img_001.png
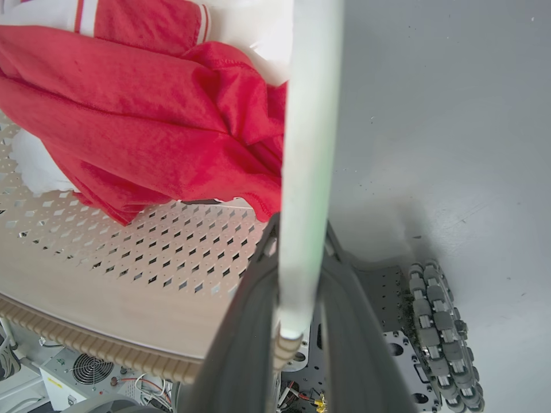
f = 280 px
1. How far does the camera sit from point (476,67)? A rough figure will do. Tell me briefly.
The depth of point (476,67) is 9 inches.
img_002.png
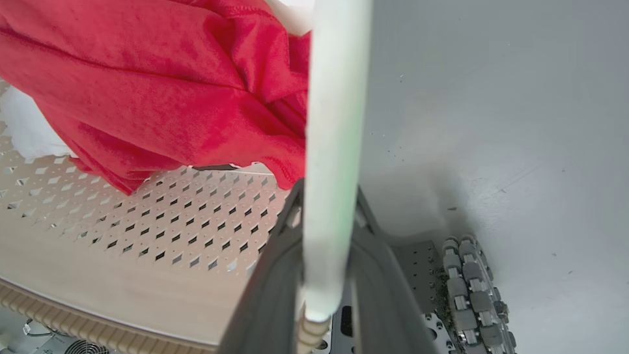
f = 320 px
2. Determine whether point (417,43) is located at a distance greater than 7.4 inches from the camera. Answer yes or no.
Yes.
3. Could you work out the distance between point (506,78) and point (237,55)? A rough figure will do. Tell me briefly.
The Euclidean distance from point (506,78) to point (237,55) measures 8 inches.
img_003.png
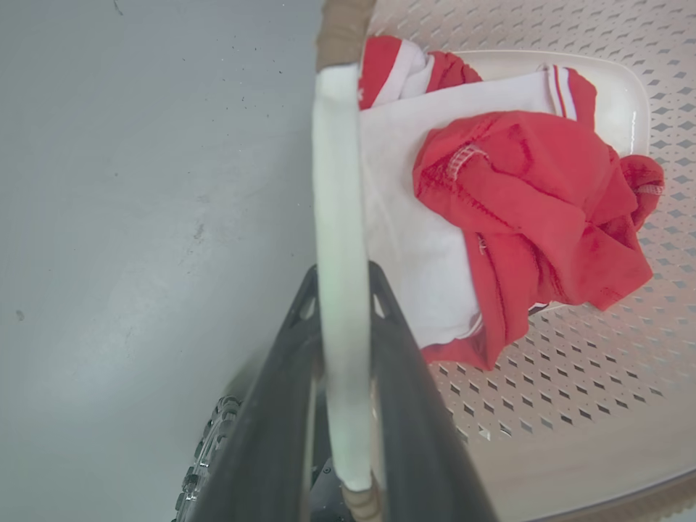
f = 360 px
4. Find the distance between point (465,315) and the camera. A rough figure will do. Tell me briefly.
Point (465,315) appears at a camera distance of 8 inches.
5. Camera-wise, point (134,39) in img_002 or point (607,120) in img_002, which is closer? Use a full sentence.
Of point (134,39) in img_002 and point (607,120) in img_002, the lower depth value goes to point (134,39) in img_002.
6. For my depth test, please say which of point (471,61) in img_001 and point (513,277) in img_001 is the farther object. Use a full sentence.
Of point (471,61) in img_001 and point (513,277) in img_001, the more remote from the camera is point (513,277) in img_001.
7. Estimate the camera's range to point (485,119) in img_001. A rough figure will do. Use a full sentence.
The distance between the lens and point (485,119) in img_001 is 9 inches.
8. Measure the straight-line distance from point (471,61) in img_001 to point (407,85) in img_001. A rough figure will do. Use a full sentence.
The Euclidean distance from point (471,61) in img_001 to point (407,85) in img_001 measures 2 inches.
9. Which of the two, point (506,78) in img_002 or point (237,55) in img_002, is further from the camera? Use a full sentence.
Out of point (506,78) in img_002 and point (237,55) in img_002, the one further from the camera is point (506,78) in img_002.
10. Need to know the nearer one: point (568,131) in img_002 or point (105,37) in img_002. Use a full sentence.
Of point (568,131) in img_002 and point (105,37) in img_002, the lower depth value goes to point (105,37) in img_002.
